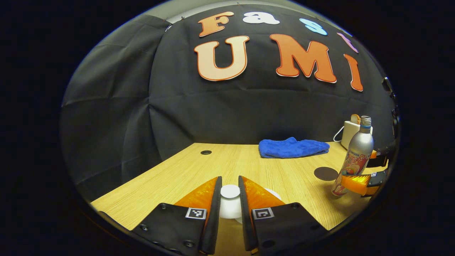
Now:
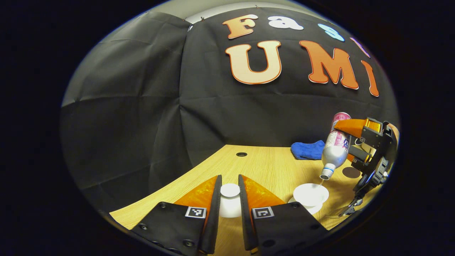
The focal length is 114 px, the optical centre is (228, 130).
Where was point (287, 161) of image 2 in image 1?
[251, 160]
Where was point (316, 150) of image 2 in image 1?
[285, 147]
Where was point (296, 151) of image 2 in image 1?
[262, 149]
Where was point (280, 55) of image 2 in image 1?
[248, 50]
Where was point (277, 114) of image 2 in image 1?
[242, 110]
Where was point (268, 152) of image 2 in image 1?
[234, 150]
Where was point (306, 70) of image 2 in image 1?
[274, 64]
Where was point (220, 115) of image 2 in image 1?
[186, 113]
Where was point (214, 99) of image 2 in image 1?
[180, 97]
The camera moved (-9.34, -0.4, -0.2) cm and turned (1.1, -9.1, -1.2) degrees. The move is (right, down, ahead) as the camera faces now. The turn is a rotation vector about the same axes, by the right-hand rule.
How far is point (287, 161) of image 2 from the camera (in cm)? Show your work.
In image 1: (251, 160)
Lens distortion: too large to triangulate
Depth ≈ 43.0 cm
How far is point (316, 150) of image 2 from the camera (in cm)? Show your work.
In image 1: (285, 147)
Lens distortion: too large to triangulate
Depth ≈ 43.1 cm
